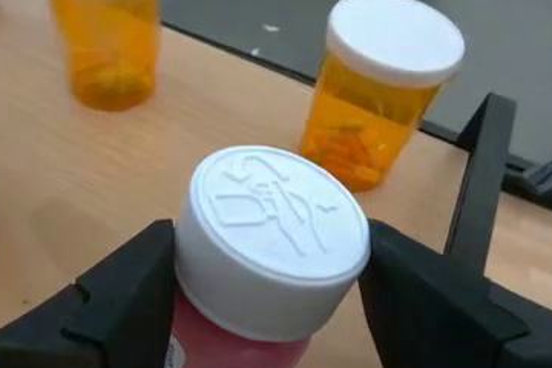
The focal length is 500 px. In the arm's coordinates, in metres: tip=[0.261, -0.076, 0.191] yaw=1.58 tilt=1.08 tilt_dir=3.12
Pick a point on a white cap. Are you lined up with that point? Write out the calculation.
White cap: pixel (275, 220)
Spot straight below the gripper: (271, 238)
Error right in the image: about -0.002 m
Error up in the image: about -0.004 m
Image right, in the arm's axes = (cos(yaw), sin(yaw)) = (cos(1.58), sin(1.58)) = (-0.009, 1.000)
Image up, in the arm's axes = (-sin(yaw), cos(yaw)) = (-1.000, -0.009)
Move = error right * image right + error up * image up = -0.002 * (-0.009, 1.000) + (-0.004) * (-1.000, -0.009) = (0.004, -0.002) m
Target = tip + move = (0.261, -0.076) + (0.004, -0.002) = (0.265, -0.078) m
Length of the move = sqrt(0.004^2 + (-0.002)^2) = 0.004 m
Lined up (within 0.02 m)? 0.004 < 0.02, so yes
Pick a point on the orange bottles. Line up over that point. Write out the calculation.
Orange bottles: pixel (382, 65)
Spot straight below the gripper: (271, 238)
Error right in the image: about 0.040 m
Error up in the image: about 0.067 m
Image right, in the arm's axes = (cos(yaw), sin(yaw)) = (cos(1.58), sin(1.58)) = (-0.009, 1.000)
Image up, in the arm's axes = (-sin(yaw), cos(yaw)) = (-1.000, -0.009)
Move = error right * image right + error up * image up = 0.040 * (-0.009, 1.000) + 0.067 * (-1.000, -0.009) = (-0.067, 0.039) m
Target = tip + move = (0.261, -0.076) + (-0.067, 0.039) = (0.194, -0.037) m
Length of the move = sqrt((-0.067)^2 + 0.039^2) = 0.078 m
Lined up already (within 0.02 m)? 0.078 >= 0.02, so no
